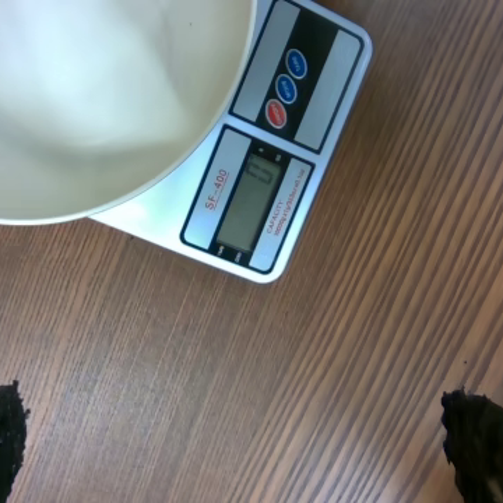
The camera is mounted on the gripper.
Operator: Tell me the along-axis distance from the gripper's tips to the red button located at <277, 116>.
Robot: 7.3 inches
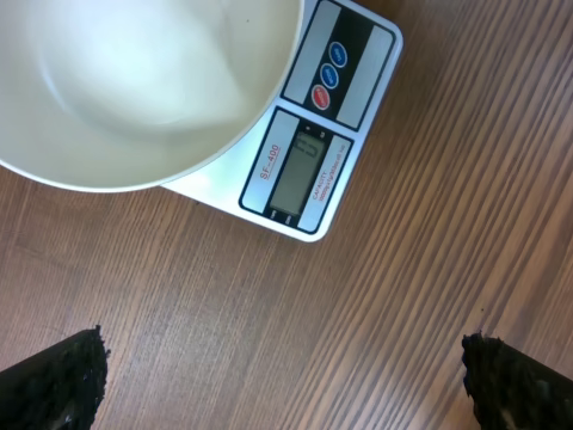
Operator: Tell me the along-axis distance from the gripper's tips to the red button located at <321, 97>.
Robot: 7.3 inches
